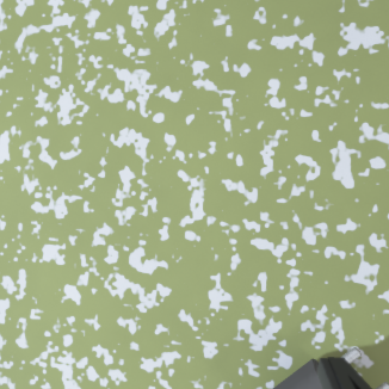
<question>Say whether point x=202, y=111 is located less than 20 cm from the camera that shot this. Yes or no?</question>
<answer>No</answer>
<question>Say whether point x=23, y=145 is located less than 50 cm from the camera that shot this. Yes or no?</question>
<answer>Yes</answer>
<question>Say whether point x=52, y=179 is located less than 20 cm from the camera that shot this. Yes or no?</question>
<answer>No</answer>
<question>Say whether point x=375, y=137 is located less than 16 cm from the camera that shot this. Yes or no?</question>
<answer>No</answer>
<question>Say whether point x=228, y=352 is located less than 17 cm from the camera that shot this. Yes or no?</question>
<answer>No</answer>
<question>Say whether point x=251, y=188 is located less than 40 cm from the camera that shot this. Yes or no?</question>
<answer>Yes</answer>
